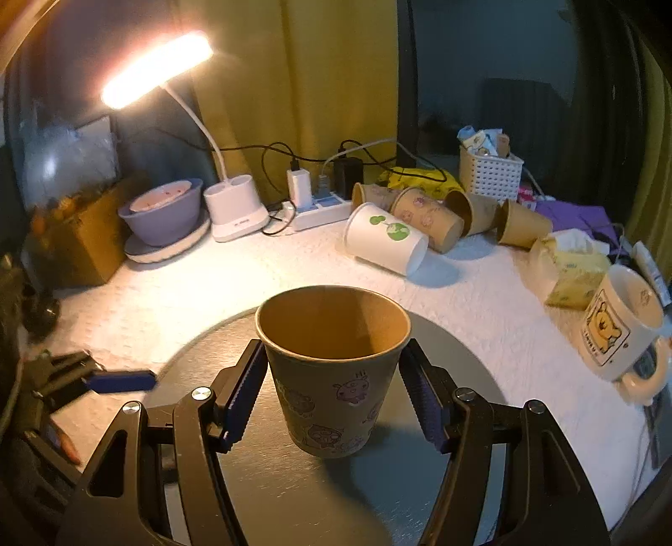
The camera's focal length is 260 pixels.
Input: Find the distance between the brown paper cup at x=332, y=378 and the camera. In inches, please.
Output: 3.4 inches
Input: Find the distance between the round grey mat at x=294, y=496 and the camera. In inches, please.
Output: 4.8 inches
Input: Find the distance between the lit desk lamp at x=235, y=210 and the camera. In inches, please.
Output: 16.3 inches
Input: Find the distance between pixel x=316, y=342 and the camera. In inches, please.
Output: 5.5 inches
Input: Find the distance between the white cloth at x=483, y=303 and the camera. In inches, please.
Output: 9.7 inches
Input: Find the distance between pixel x=352, y=64 and the camera. In inches, please.
Output: 11.8 inches
Input: Estimate how far from the lens pixel x=113, y=232 is. In inches, please.
Output: 13.1 inches
Input: Which is the far one, pixel x=533, y=325 or pixel x=318, y=488?
Output: Pixel x=533, y=325
